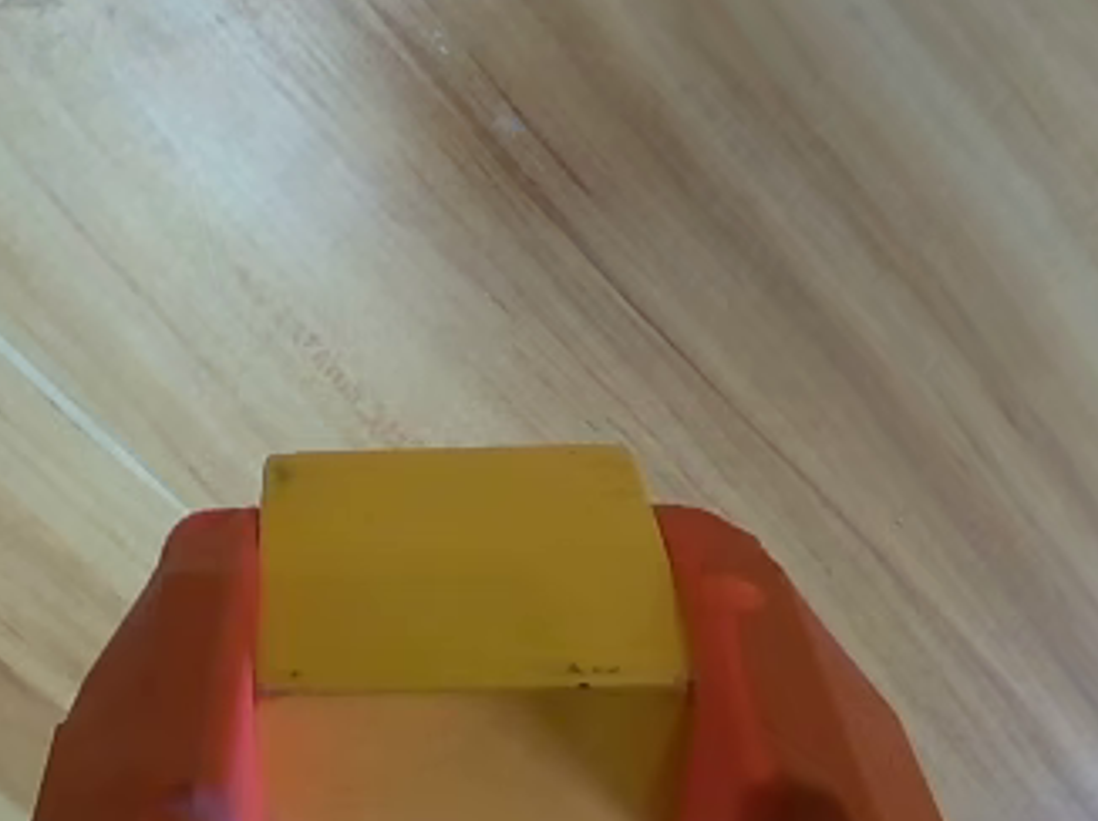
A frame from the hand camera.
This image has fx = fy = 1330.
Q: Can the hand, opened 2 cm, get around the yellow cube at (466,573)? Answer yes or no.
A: no
